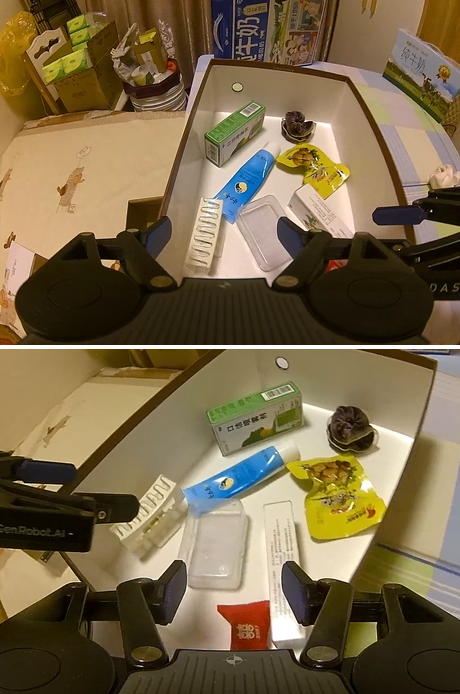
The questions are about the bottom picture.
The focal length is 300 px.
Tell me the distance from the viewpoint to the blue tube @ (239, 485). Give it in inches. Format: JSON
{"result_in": 13}
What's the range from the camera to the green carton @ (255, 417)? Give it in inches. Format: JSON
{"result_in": 13}
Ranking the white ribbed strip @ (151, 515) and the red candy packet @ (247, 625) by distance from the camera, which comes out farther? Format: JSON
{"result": "white ribbed strip"}
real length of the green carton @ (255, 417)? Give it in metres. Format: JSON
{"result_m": 0.11}
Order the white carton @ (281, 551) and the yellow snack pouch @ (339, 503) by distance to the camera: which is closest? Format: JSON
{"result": "white carton"}
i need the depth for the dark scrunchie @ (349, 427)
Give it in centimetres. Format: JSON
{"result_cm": 31}
